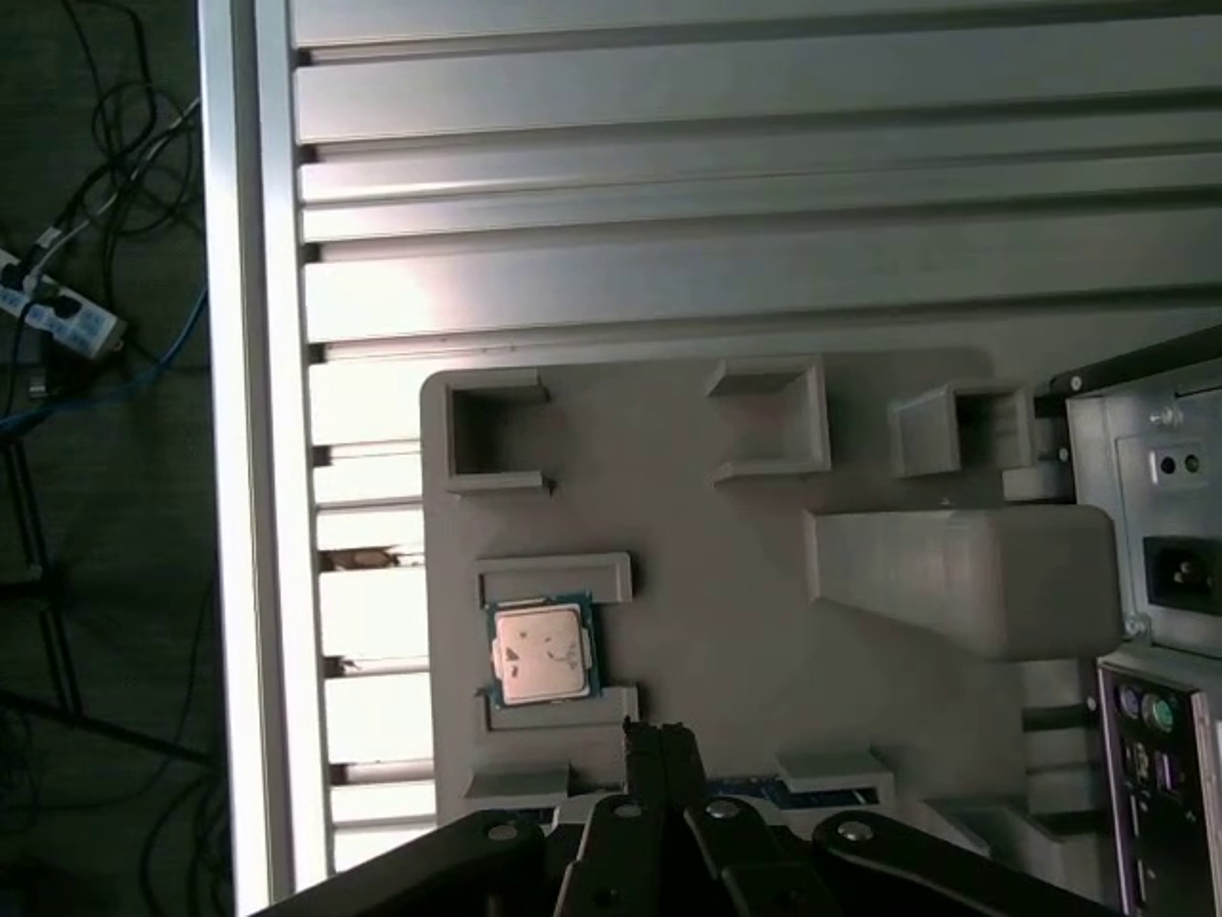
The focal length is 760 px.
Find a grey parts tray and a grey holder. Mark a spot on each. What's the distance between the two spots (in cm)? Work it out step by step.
Grey parts tray: pixel (646, 486), depth ≈ 28.1 cm
Grey holder: pixel (978, 421), depth ≈ 26.7 cm
Gap across the image ≈ 12.0 cm
Depth gap = 28.1 - 26.7 = 1.4 cm
Straight-line distance = sqrt(gap across the image^2 + depth gap^2) = sqrt(12.0^2 + 1.4^2) = 12.1 cm
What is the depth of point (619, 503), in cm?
28.1
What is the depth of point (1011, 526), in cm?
14.4
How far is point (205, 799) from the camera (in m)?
1.094
